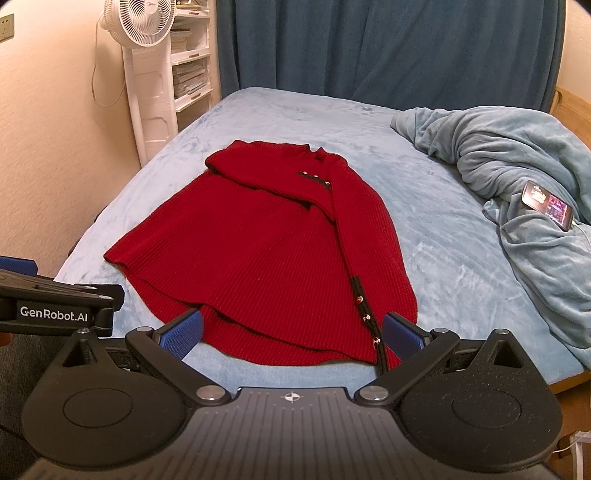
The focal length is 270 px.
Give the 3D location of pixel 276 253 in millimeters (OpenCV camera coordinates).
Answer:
(-30, 8, 462)

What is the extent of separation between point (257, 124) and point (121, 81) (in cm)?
72.2

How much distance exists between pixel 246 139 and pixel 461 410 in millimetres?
949

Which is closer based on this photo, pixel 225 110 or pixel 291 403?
pixel 291 403

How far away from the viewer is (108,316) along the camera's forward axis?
10.8 centimetres

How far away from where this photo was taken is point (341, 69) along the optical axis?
128.7cm

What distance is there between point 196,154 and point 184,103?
0.638 metres

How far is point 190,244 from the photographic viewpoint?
455 millimetres

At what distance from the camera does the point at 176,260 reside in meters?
0.425

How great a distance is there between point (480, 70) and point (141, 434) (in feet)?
5.959

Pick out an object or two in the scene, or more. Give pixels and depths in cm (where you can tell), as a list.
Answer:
- crumpled blue-grey blanket (517, 176): 55.1 cm
- white standing fan (139, 26)
- lit phone (546, 204)

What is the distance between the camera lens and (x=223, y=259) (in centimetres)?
43.8

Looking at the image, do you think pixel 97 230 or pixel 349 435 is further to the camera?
pixel 97 230

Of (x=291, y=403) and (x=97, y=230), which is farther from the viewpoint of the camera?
(x=97, y=230)

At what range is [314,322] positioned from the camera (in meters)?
0.376

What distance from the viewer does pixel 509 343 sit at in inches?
2.69

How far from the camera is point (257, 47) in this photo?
1.211m

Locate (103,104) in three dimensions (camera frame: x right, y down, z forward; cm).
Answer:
(-82.4, -62.7, 86.0)
